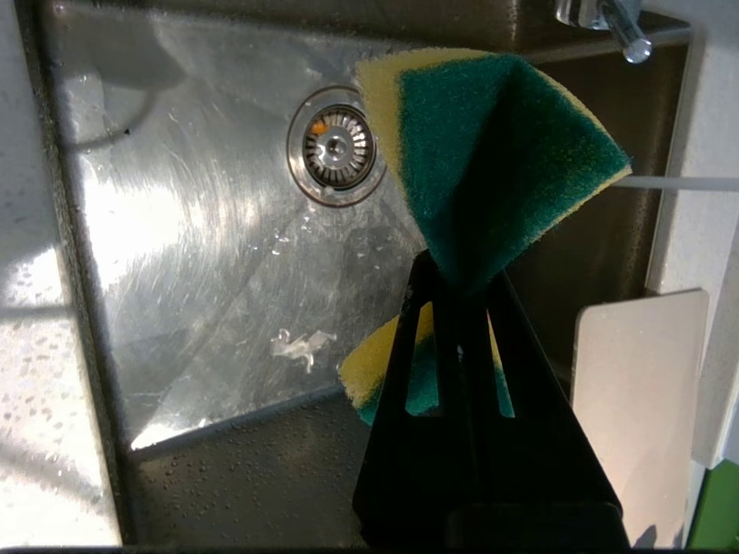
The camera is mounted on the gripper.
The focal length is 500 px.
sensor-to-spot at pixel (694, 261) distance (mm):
516
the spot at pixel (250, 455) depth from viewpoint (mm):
476
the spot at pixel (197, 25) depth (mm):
408
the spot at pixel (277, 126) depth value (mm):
464
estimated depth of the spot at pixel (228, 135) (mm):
442
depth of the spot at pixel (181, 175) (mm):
427
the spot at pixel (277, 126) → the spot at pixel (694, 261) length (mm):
458
